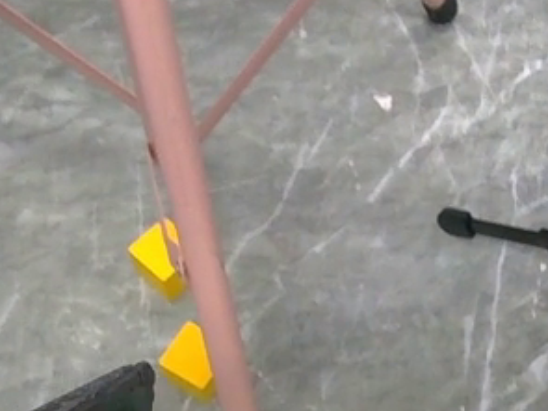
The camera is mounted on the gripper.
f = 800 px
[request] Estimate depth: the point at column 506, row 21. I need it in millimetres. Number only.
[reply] 514
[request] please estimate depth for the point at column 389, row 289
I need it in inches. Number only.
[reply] 16
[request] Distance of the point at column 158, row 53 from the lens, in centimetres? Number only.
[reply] 25
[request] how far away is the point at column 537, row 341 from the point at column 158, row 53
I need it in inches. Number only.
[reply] 10
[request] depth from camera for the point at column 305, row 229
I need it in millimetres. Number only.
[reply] 437
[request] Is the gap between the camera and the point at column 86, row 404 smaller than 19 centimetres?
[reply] Yes.
